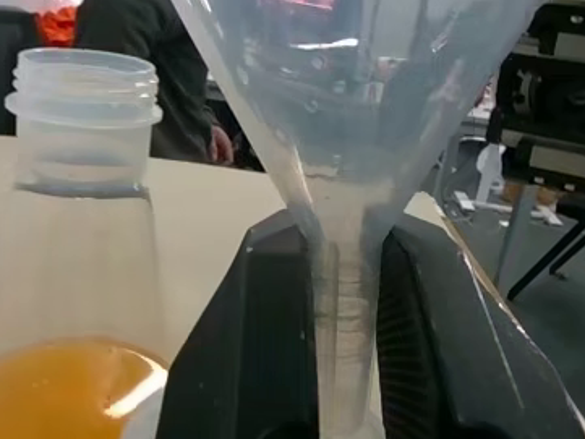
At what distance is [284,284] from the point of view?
0.073 metres

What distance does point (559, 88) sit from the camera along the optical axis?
7.83 inches

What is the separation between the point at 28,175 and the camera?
0.625ft

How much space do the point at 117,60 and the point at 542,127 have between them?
0.135 metres

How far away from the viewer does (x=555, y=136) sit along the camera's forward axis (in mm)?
203

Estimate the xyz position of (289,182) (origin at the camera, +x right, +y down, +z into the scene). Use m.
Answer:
(-0.001, -0.005, 0.087)

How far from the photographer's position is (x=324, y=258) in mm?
88

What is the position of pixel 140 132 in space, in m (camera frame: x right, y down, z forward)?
(-0.045, -0.026, 0.187)

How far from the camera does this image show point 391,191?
0.283 ft

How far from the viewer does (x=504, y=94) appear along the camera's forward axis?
20.9 cm

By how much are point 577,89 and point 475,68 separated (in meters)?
0.133

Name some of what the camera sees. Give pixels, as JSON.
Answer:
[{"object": "person", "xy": [143, 18]}]

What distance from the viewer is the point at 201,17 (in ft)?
0.273

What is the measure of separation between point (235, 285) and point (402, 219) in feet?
0.087
